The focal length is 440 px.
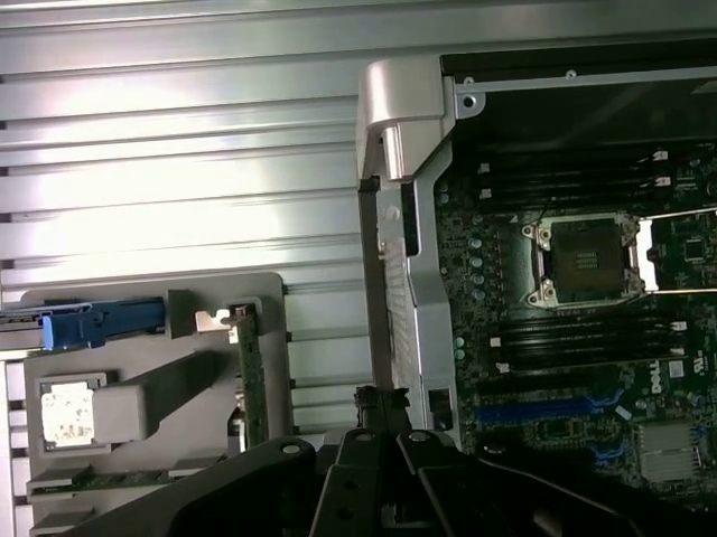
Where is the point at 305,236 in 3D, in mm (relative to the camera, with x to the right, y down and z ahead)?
(-44, -32, 373)

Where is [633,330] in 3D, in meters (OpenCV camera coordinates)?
(0.223, 0.046, 0.353)

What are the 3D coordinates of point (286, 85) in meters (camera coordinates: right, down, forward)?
(-0.061, -0.161, 0.375)

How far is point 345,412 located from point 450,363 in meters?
0.189

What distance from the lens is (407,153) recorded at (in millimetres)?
211

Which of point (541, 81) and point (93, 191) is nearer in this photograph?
point (541, 81)

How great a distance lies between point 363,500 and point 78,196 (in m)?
0.395

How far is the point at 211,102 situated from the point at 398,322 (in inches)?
9.87

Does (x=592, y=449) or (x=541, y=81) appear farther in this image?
(x=592, y=449)

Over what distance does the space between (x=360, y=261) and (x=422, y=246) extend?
15.3 cm

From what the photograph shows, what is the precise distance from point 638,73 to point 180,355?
36.1 cm

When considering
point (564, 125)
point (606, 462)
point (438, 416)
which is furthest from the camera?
point (606, 462)

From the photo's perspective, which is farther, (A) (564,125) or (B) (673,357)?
(B) (673,357)

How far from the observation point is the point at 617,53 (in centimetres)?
21.1

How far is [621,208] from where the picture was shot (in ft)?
1.171

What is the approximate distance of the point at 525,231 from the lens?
14.03 inches

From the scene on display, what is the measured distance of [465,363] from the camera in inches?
13.93

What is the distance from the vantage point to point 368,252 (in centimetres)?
35.7

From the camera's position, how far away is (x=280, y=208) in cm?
37.3

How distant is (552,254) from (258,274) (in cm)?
24.1

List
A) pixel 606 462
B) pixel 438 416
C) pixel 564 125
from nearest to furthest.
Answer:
pixel 438 416 → pixel 564 125 → pixel 606 462

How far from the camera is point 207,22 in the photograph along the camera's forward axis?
0.377 m

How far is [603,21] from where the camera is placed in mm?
377
